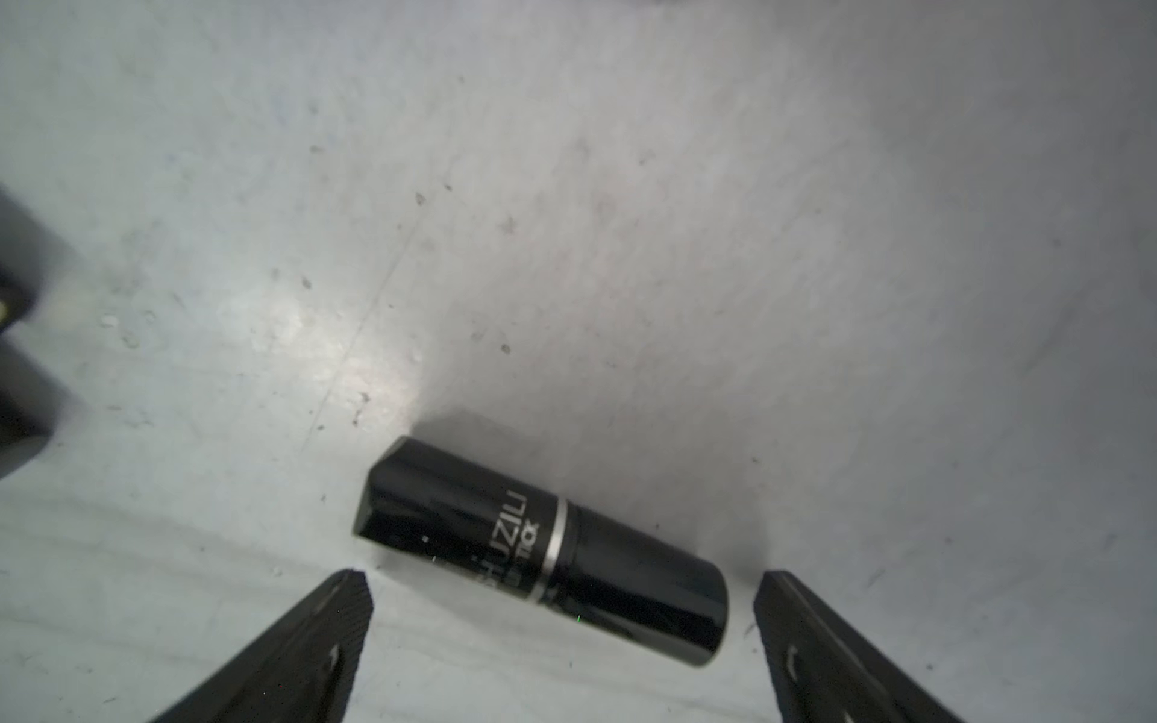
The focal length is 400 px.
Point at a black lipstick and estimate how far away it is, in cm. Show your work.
Position in the image: (440, 508)
Endpoints: (368, 480), (725, 621)
Size in pixels = sqrt((725 - 368)^2 + (621 - 480)^2) = 384 px
Actual size ≈ 8.0 cm
Depth = focal length * actual size / size in pixels = 400 * 8.0 / 384 = 8.3 cm
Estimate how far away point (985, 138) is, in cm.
7.0
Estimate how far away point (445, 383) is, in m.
0.089
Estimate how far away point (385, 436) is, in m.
0.093
